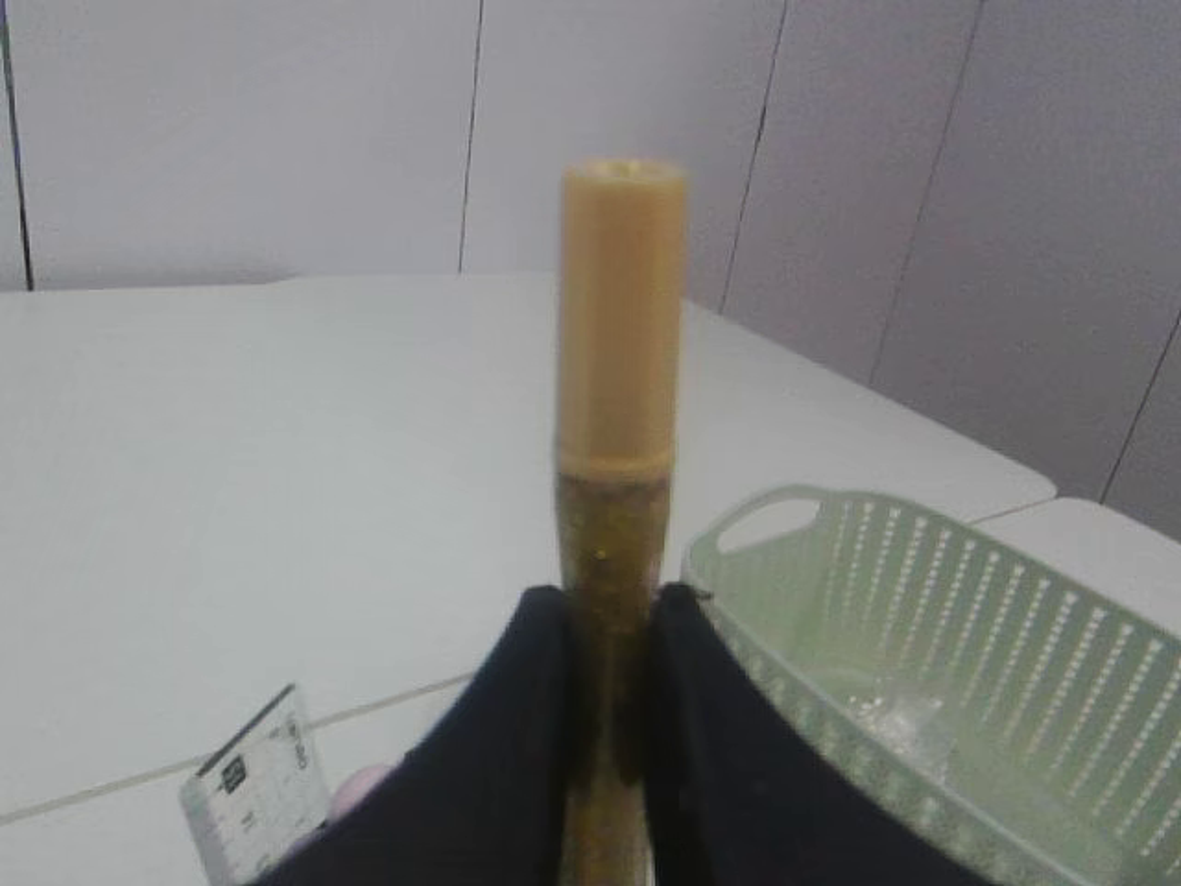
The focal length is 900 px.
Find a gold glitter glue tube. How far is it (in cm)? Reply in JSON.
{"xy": [620, 203], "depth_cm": 8.4}
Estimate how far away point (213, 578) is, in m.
0.440
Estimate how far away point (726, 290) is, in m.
1.221
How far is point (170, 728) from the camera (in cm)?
35.5
